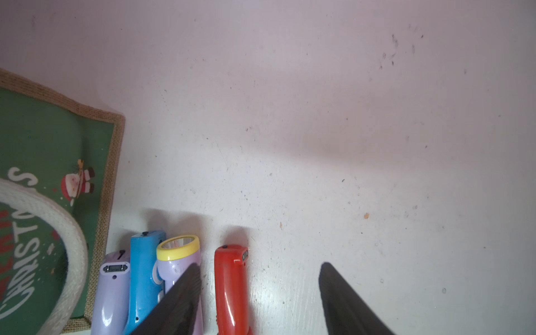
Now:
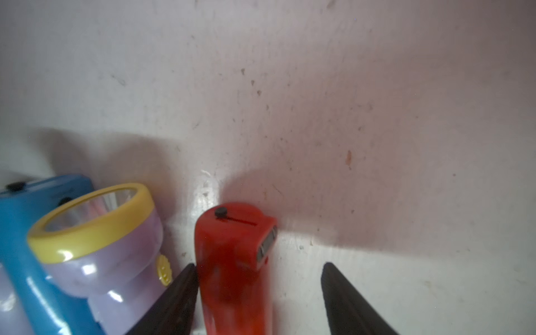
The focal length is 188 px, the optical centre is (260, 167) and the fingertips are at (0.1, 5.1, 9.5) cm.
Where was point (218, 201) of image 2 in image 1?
[225, 243]
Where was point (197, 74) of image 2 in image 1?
[224, 191]
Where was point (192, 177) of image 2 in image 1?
[216, 232]
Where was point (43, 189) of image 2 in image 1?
[154, 235]
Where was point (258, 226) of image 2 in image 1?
[241, 248]
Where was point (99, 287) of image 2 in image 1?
[174, 276]
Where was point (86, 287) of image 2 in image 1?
[169, 275]
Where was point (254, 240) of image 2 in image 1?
[240, 251]
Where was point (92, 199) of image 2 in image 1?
[175, 240]
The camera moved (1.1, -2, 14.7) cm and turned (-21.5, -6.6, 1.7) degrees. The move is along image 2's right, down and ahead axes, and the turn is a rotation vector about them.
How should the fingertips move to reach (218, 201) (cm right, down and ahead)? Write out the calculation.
In image 1: (225, 243)
Lens distortion: small
With the camera's turn undone = (225, 243) rotated by (21.5, 6.6, -1.7) degrees = (250, 169)
Shift in x = 250 − 218 = 32 px
Pixels from centre = 250 − 260 = -10 px
Depth = (focal length × move right − pixels from centre × move ahead) / shift = (188 × 1.1 − (-10) × 14.7) / 32 = (206.8 − (-147)) / 32 = 353.8 / 32 = 11.1 cm
Right of the camera = (x − centre x) × depth / focal length = (218 − 260) × 11.1 / 188 = -2.5 cm
Down from the camera = (y − centre y) × depth / focal length = (201 − 167) × 11.1 / 188 = 2.0 cm
From the fingertips = (right, down, depth) − fingertips = (-2.5, 2.0, 11.1) − (0.1, 5.1, 9.5) = (-2.6, -3.1, 1.6) cm
If I closed now, would that point be between the fingertips? no
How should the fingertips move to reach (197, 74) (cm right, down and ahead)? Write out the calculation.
In image 1: (224, 191)
Lens distortion: small
With the camera's turn undone = (224, 191) rotated by (21.5, 6.6, -1.7) degrees = (245, 120)
Shift in x = 245 − 197 = 48 px
Pixels from centre = 245 − 260 = -15 px
Depth = (focal length × move right − pixels from centre × move ahead) / shift = (188 × 1.1 − (-15) × 14.7) / 48 = (206.8 − (-220.5)) / 48 = 427.3 / 48 = 8.9 cm
Right of the camera ≈ -3.0 cm
Down from the camera ≈ -4.1 cm
From the fingertips = (right, down, depth) − fingertips = (-3.0, -4.1, 8.9) − (0.1, 5.1, 9.5) = (-3.1, -9.2, -0.6) cm
If I closed now, would that point be between the fingertips? no
